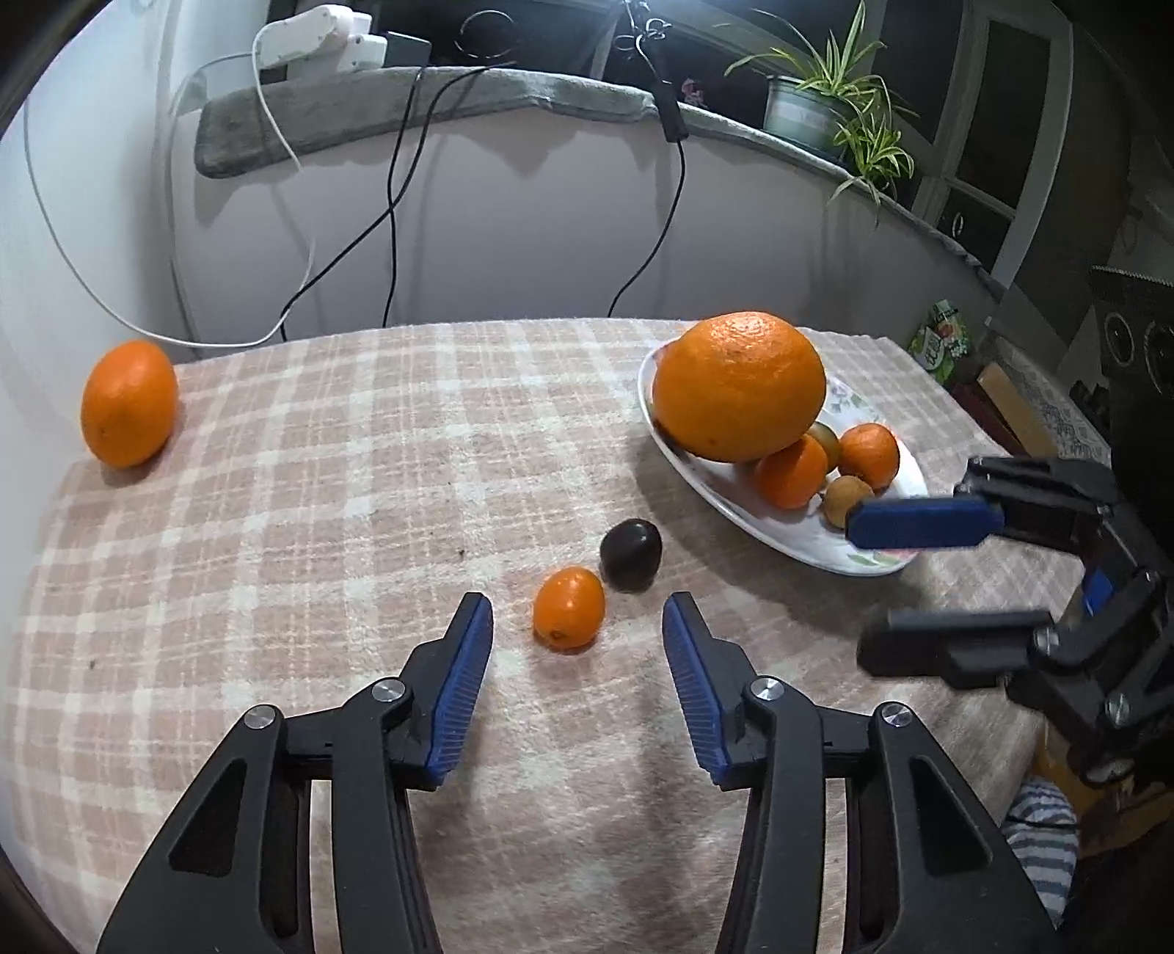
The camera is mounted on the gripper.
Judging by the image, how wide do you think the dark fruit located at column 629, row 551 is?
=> 2.3 centimetres.
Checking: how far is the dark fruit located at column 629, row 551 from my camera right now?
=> 16.5 centimetres.
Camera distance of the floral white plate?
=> 25.9 centimetres.
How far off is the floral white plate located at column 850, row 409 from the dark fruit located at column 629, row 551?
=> 20.2 centimetres.
